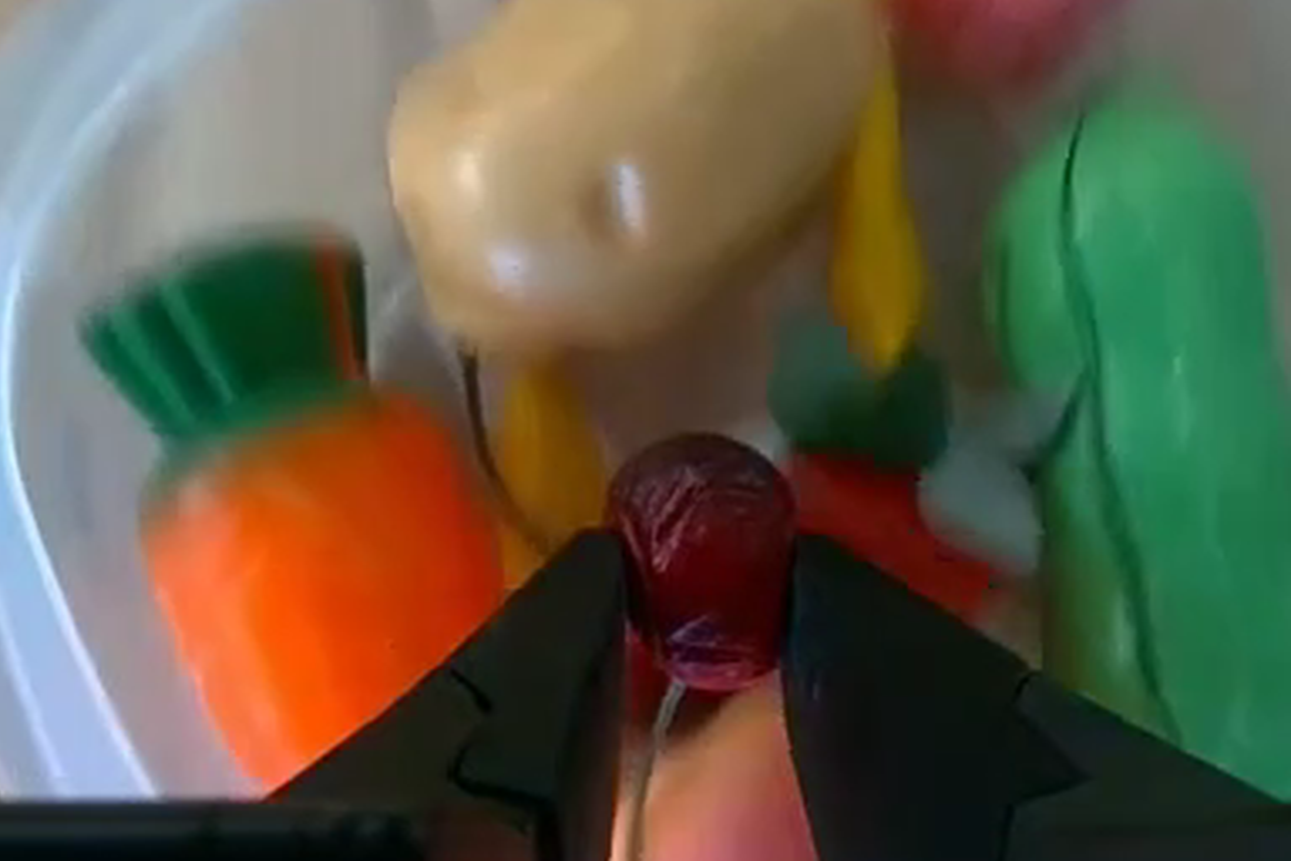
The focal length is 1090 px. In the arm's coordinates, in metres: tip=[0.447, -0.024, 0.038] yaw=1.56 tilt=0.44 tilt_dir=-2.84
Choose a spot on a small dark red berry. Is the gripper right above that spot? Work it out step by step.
Small dark red berry: pixel (700, 543)
Going straight down, the gripper lands at: (720, 585)
Error right in the picture ≈ -0.001 m
Error up in the picture ≈ 0.005 m
Picture right, in the arm's axes = (cos(yaw), sin(yaw)) = (cos(1.56), sin(1.56)) = (0.011, 1.000)
Picture up, in the arm's axes = (-sin(yaw), cos(yaw)) = (-1.000, 0.011)
Move = error right * picture right + error up * picture up = -0.001 * (0.011, 1.000) + 0.005 * (-1.000, 0.011) = (-0.005, -0.001) m
Target = tip + move = (0.447, -0.024) + (-0.005, -0.001) = (0.442, -0.025) m
Distance to move = sqrt((-0.005)^2 + (-0.001)^2) = 0.005 m
Lined up (within 0.02 m)? 0.005 < 0.02, so yes
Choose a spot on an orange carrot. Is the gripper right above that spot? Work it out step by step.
Orange carrot: pixel (304, 539)
Going straight down, the gripper lands at: (720, 585)
Error right in the picture ≈ -0.047 m
Error up in the picture ≈ 0.003 m
Picture right, in the arm's axes = (cos(yaw), sin(yaw)) = (cos(1.56), sin(1.56)) = (0.011, 1.000)
Picture up, in the arm's axes = (-sin(yaw), cos(yaw)) = (-1.000, 0.011)
Move = error right * picture right + error up * picture up = -0.047 * (0.011, 1.000) + 0.003 * (-1.000, 0.011) = (-0.004, -0.047) m
Target = tip + move = (0.447, -0.024) + (-0.004, -0.047) = (0.443, -0.071) m
Distance to move = sqrt((-0.004)^2 + (-0.047)^2) = 0.047 m
Lined up (within 0.02 m)? 0.047 >= 0.02, so no
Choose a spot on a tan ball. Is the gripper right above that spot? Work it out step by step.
Tan ball: pixel (630, 136)
Going straight down, the gripper lands at: (720, 585)
Error right in the picture ≈ -0.010 m
Error up in the picture ≈ 0.047 m
Picture right, in the arm's axes = (cos(yaw), sin(yaw)) = (cos(1.56), sin(1.56)) = (0.011, 1.000)
Picture up, in the arm's axes = (-sin(yaw), cos(yaw)) = (-1.000, 0.011)
Move = error right * picture right + error up * picture up = -0.010 * (0.011, 1.000) + 0.047 * (-1.000, 0.011) = (-0.047, -0.009) m
Target = tip + move = (0.447, -0.024) + (-0.047, -0.009) = (0.400, -0.033) m
Distance to move = sqrt((-0.047)^2 + (-0.009)^2) = 0.048 m
Lined up (within 0.02 m)? 0.048 >= 0.02, so no
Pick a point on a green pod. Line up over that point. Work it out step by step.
Green pod: pixel (1168, 455)
Going straight down, the gripper lands at: (720, 585)
Error right in the picture ≈ 0.048 m
Error up in the picture ≈ 0.013 m
Picture right, in the arm's axes = (cos(yaw), sin(yaw)) = (cos(1.56), sin(1.56)) = (0.011, 1.000)
Picture up, in the arm's axes = (-sin(yaw), cos(yaw)) = (-1.000, 0.011)
Move = error right * picture right + error up * picture up = 0.048 * (0.011, 1.000) + 0.013 * (-1.000, 0.011) = (-0.012, 0.048) m
Target = tip + move = (0.447, -0.024) + (-0.012, 0.048) = (0.435, 0.024) m
Distance to move = sqrt((-0.012)^2 + 0.048^2) = 0.049 m
Lined up to begin with (within 0.02 m)? 0.049 >= 0.02, so no
